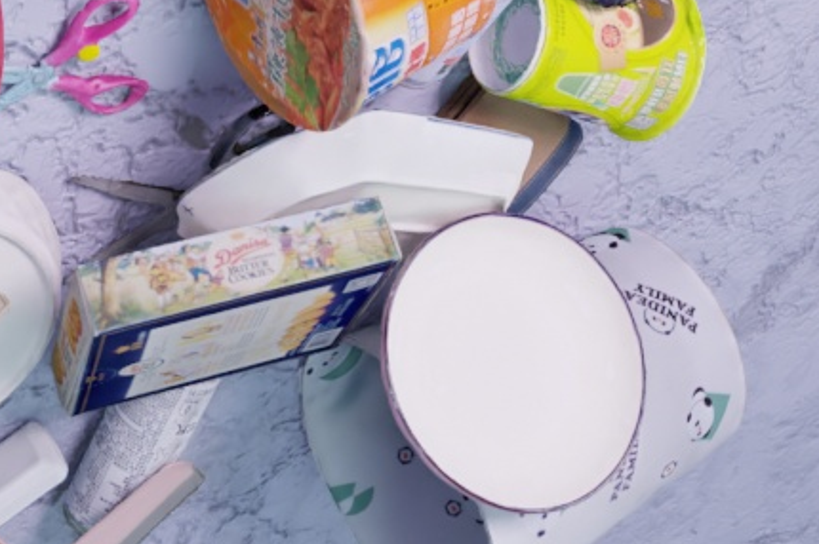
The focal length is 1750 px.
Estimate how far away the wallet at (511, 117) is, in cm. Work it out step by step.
Edge pixels: (447, 88), (549, 186)
Actual size ≈ 9.7 cm
Apparent size = √((549 − 447)² + (186 − 88)²) = 141 px
Distance = focal length × actual size / apparent size = 1750 × 9.7 / 141 = 120.4 cm
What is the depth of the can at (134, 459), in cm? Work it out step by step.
Edge pixels: (61, 501), (217, 382)
Actual size ≈ 13.0 cm
Apparent size = √((217 − 61)² + (501 − 382)²) = 196 px
Distance = focal length × actual size / apparent size = 1750 × 13.0 / 196 = 116.1 cm
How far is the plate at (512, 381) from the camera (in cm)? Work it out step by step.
Edge pixels: (512, 214), (512, 511)
Actual size ≈ 18.8 cm
Apparent size = 511 − 214 = 297 px
Distance = focal length × actual size / apparent size = 1750 × 18.8 / 297 = 110.8 cm
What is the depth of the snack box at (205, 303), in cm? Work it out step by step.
Edge pixels: (53, 348), (401, 255)
Actual size ≈ 21.3 cm
Apparent size = √((401 − 53)² + (348 − 255)²) = 360 px
Distance = focal length × actual size / apparent size = 1750 × 21.3 / 360 = 103.5 cm
